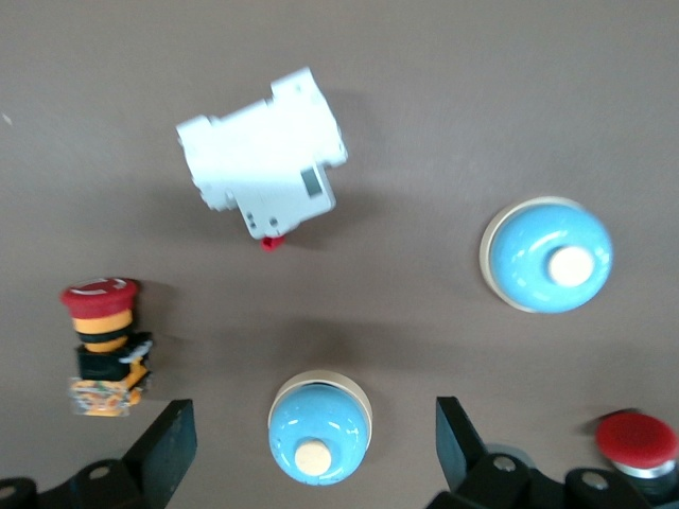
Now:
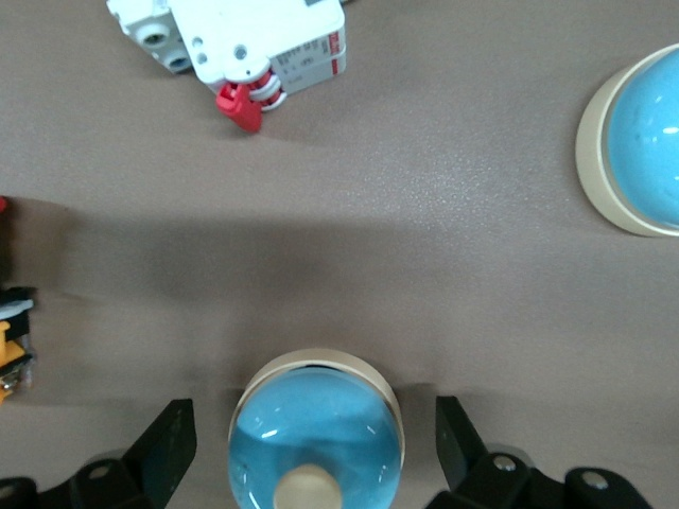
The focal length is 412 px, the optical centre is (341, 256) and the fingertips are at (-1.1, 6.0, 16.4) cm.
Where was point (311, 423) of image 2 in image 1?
[315, 417]
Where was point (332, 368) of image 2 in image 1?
[328, 384]
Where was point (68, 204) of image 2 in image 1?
[170, 284]
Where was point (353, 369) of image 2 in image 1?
[341, 385]
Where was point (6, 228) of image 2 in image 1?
[135, 298]
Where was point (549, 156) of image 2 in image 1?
[463, 254]
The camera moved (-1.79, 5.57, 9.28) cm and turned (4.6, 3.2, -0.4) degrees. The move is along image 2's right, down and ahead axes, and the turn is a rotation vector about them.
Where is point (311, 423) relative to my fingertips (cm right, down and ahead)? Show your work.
Same point in image 1: (315, 417)
Lens distortion: small
Without the rotation = (315, 417) rotated by (-4.6, -3.2, 0.4) degrees = (289, 457)
Parallax in y = 457 − 423 = 34 px
Pixels from centre = 457 − 256 = 201 px
Depth = (focal length × move down − pixels from centre × move ahead) / parallax = (412 × 5.57 − 201 × 9.28) / 34 = (2294.84 − 1865.28) / 34 = 429.56 / 34 = 12.6 cm
Right of the camera = (x − centre x) × depth / focal length = (311 − 341) × 12.6 / 412 = -0.9 cm
Down from the camera = (y − centre y) × depth / focal length = (423 − 256) × 12.6 / 412 = 5.1 cm
Offset = (right, down, depth) − fingertips = (-0.9, 5.1, 12.6) − (-1.1, 6.0, 16.4) = (0.2, -0.9, -3.8) cm
Between the fingers? maybe
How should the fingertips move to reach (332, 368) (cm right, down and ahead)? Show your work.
Same point in image 1: (328, 384)
Lens distortion: small
Without the rotation = (328, 384) rotated by (-4.6, -3.2, 0.4) degrees = (303, 422)
Parallax in y = 422 − 368 = 54 px
Pixels from centre = 422 − 256 = 166 px
Depth = (focal length × move down − pixels from centre × move ahead) / parallax = (412 × 5.57 − 166 × 9.28) / 54 = (2294.84 − 1540.48) / 54 = 754.36 / 54 = 14.0 cm
Right of the camera = (x − centre x) × depth / focal length = (332 − 341) × 14.0 / 412 = -0.3 cm
Down from the camera = (y − centre y) × depth / focal length = (368 − 256) × 14.0 / 412 = 3.8 cm
Offset = (right, down, depth) − fingertips = (-0.3, 3.8, 14.0) − (-1.1, 6.0, 16.4) = (0.8, -2.2, -2.4) cm
Between the fingers? no
